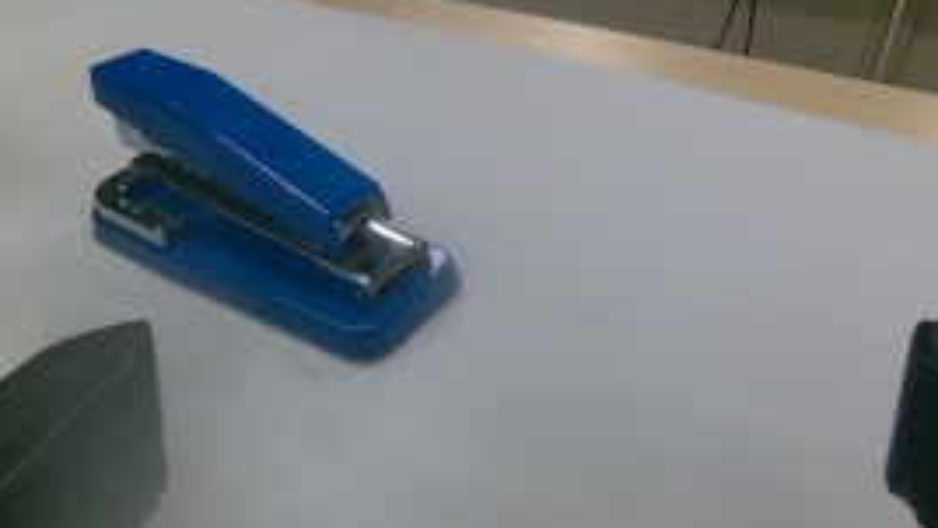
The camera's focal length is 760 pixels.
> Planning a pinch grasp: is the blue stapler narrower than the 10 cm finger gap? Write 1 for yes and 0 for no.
1
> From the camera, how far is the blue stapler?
23.9 cm
